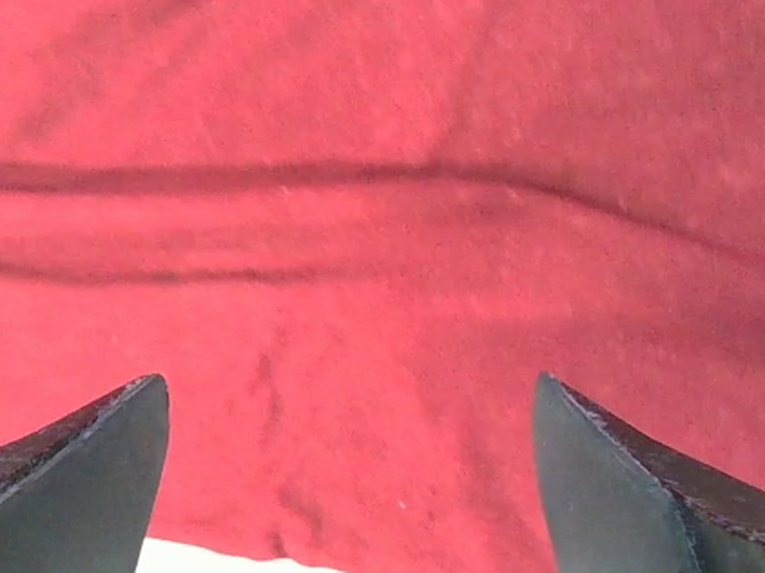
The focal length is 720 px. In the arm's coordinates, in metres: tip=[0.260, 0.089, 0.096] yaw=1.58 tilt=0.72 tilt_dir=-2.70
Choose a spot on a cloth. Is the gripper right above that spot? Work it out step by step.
Cloth: pixel (354, 153)
Going straight down, the gripper lands at: (453, 304)
Error right in the picture ~ -0.033 m
Error up in the picture ~ 0.046 m
Picture right, in the arm's axes = (cos(yaw), sin(yaw)) = (cos(1.58), sin(1.58)) = (-0.009, 1.000)
Picture up, in the arm's axes = (-sin(yaw), cos(yaw)) = (-1.000, -0.009)
Move = error right * picture right + error up * picture up = -0.033 * (-0.009, 1.000) + 0.046 * (-1.000, -0.009) = (-0.046, -0.033) m
New position = tip + move = (0.260, 0.089) + (-0.046, -0.033) = (0.214, 0.056) m
Length of the move = sqrt((-0.046)**2 + (-0.033)**2) = 0.057 m
Lined up (within 0.02 m)? 0.057 >= 0.02, so no
